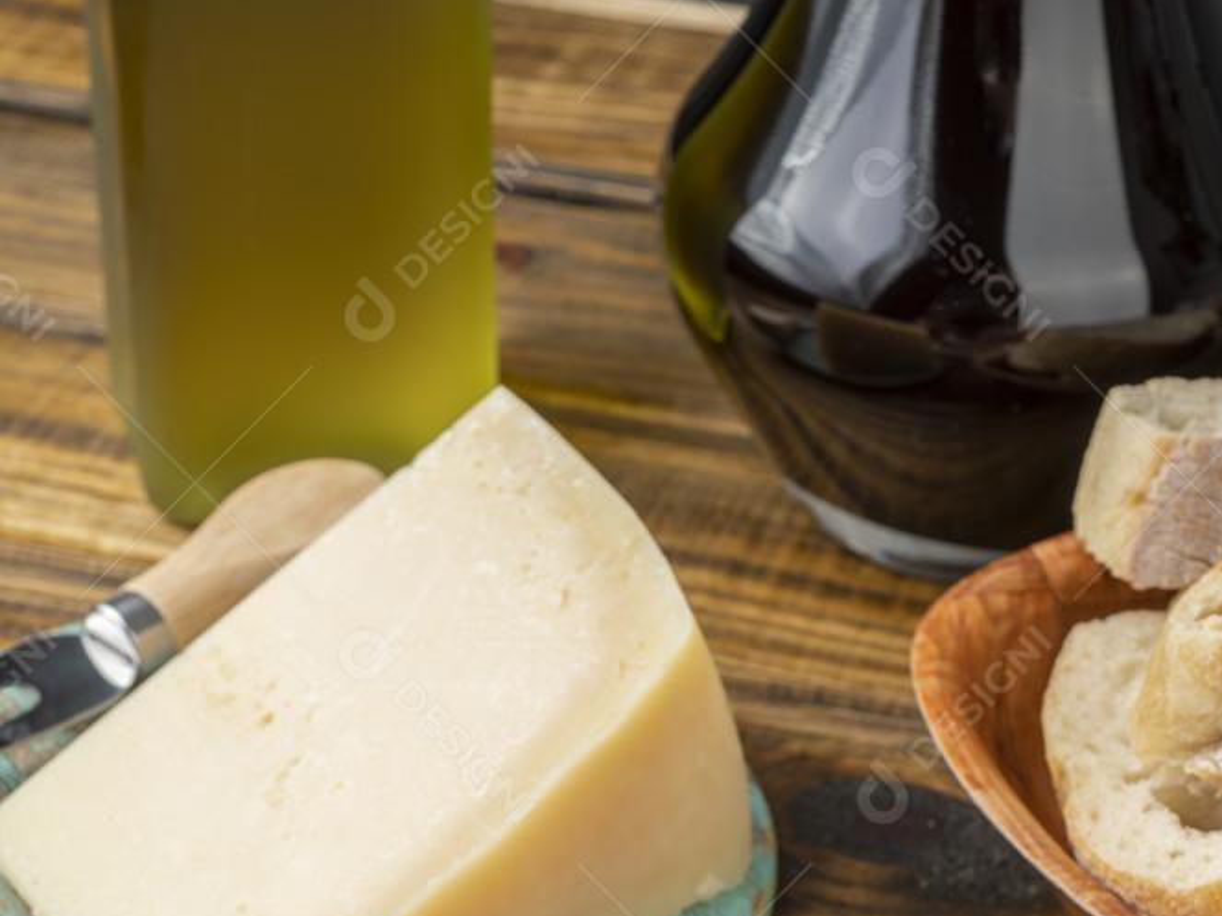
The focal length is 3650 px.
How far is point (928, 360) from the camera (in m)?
0.646
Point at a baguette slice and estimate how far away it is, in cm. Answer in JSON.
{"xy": [1184, 824], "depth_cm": 58.8}
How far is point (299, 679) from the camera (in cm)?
61.0
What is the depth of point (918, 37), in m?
0.635
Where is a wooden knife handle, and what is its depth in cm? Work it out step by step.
Position in the image: (251, 539)
Endpoints: (157, 607), (369, 463)
Apparent size = sqrt((369 - 157)^2 + (607 - 463)^2) = 256 px
Real size: about 4.6 cm
Depth = focal length * real size / apparent size = 3650 * 4.6 / 256 = 65.6 cm
